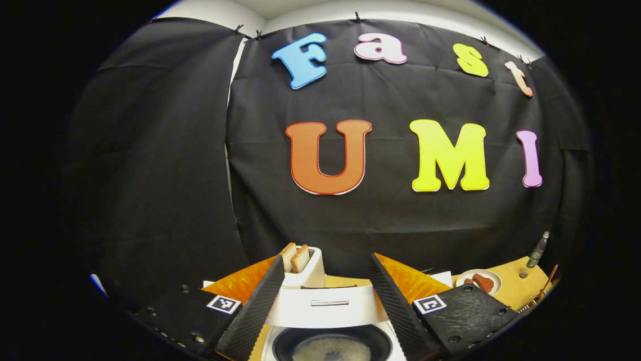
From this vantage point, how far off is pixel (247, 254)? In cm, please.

70.7 centimetres

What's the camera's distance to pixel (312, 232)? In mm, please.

649 millimetres

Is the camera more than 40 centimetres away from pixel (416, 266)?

Yes

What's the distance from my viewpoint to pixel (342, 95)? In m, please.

0.608 metres

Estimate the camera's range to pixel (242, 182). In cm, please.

67.8 centimetres

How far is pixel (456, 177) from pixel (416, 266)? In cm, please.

42.9 centimetres

